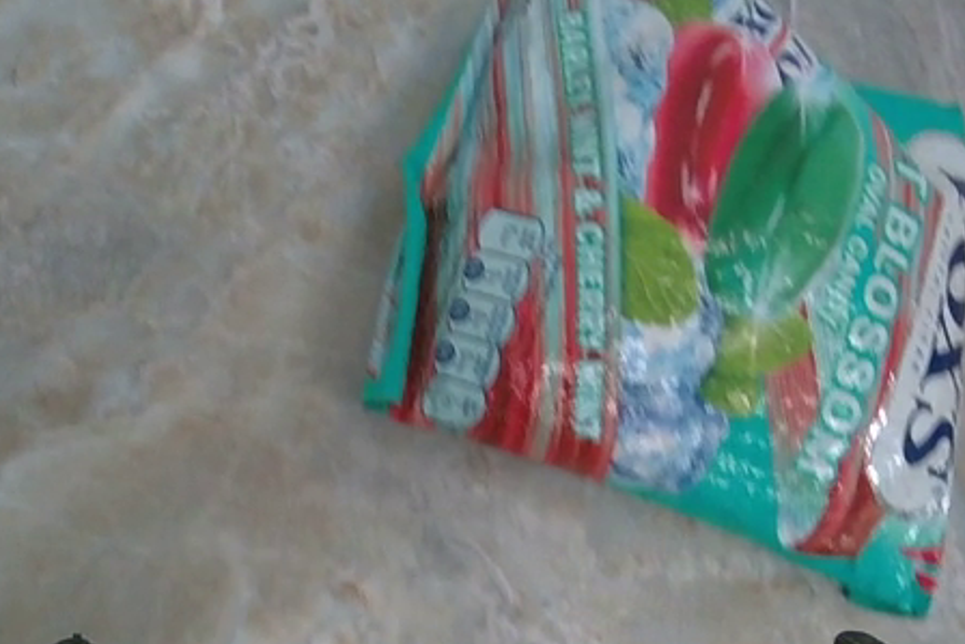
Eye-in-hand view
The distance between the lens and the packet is 17 cm.
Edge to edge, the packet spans 13 cm.
